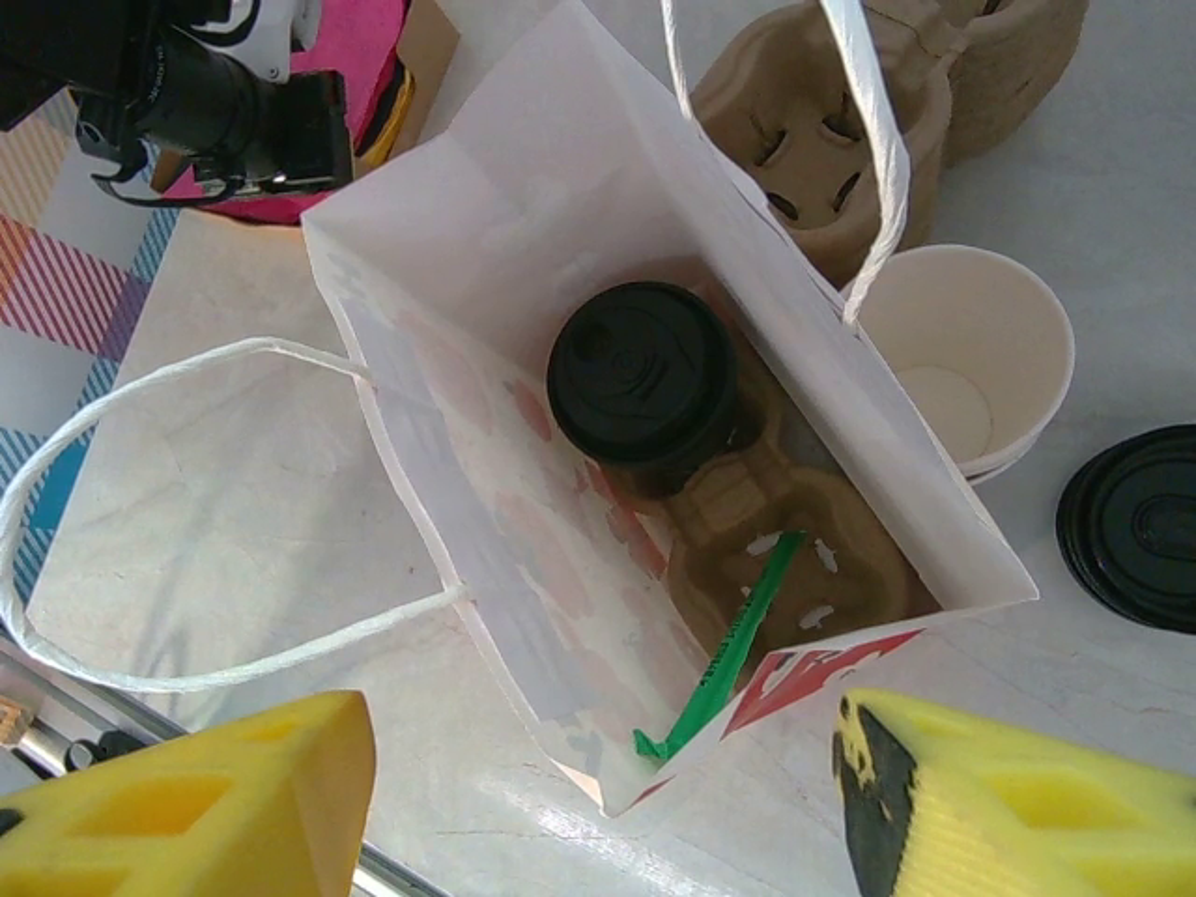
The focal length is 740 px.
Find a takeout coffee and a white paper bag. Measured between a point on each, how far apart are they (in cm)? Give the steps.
Takeout coffee: at (640, 374), depth: about 32.3 cm
White paper bag: at (469, 486), depth: about 24.5 cm
Difference in the image plane: about 7.7 cm
Depth difference = 32.3 - 24.5 = 7.8 cm
Straight-line distance = sqrt(difference in the image plane^2 + depth difference^2) = sqrt(7.7^2 + 7.8^2) = 11.0 cm
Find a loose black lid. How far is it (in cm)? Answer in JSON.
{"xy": [1140, 526], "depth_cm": 33.1}
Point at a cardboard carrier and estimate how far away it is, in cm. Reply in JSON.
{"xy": [860, 531], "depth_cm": 36.3}
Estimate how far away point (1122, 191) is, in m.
0.393
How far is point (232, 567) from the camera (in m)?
0.570
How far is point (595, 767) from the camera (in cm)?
17.7
